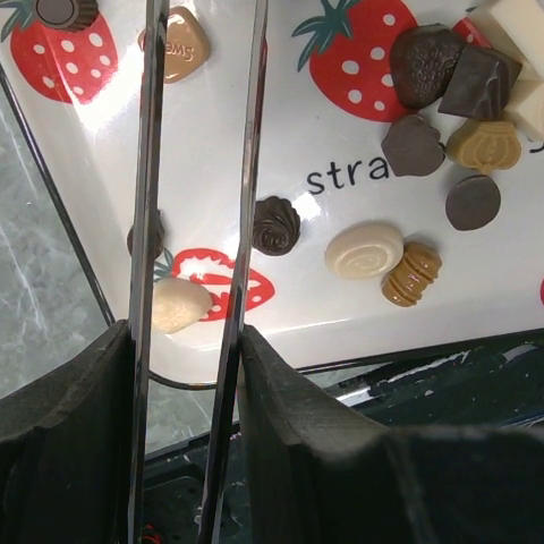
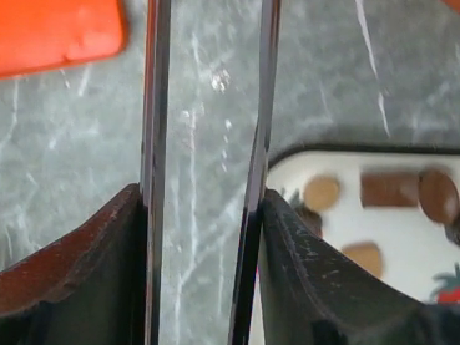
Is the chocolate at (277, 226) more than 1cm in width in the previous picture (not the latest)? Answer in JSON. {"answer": true}
